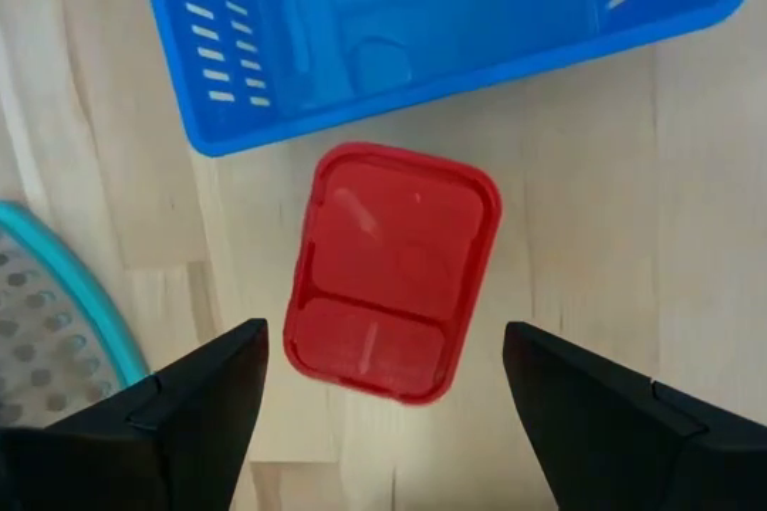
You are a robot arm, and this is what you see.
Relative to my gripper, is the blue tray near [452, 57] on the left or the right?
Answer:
Right.
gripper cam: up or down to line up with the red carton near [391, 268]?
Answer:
Up.
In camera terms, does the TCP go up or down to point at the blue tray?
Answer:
Up.
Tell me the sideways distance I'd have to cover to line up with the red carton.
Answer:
Right by 2 millimeters.
